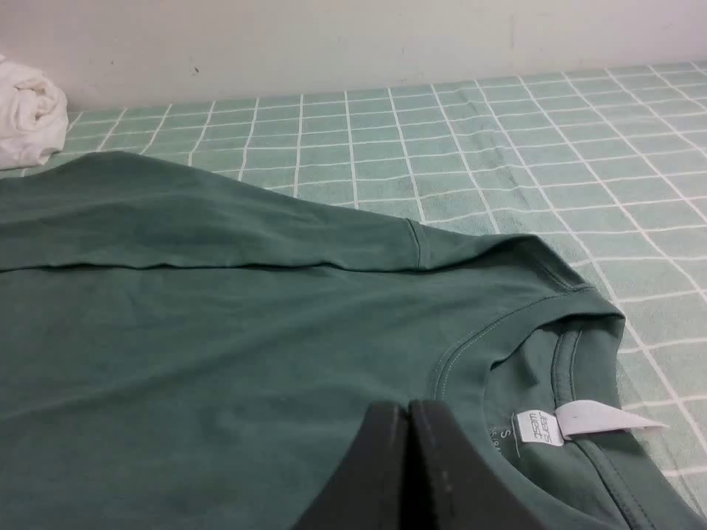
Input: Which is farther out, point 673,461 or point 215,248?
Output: Point 215,248.
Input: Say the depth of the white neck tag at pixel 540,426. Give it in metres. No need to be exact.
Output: Around 0.31 m.
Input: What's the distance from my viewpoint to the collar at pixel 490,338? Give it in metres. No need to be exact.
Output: I'd say 0.37 m.
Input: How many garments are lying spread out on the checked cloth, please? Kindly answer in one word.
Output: One
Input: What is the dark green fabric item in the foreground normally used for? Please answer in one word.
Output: Wearing
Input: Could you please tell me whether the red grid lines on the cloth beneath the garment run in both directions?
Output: The grid lines do run in both directions, but they are white rather than red.
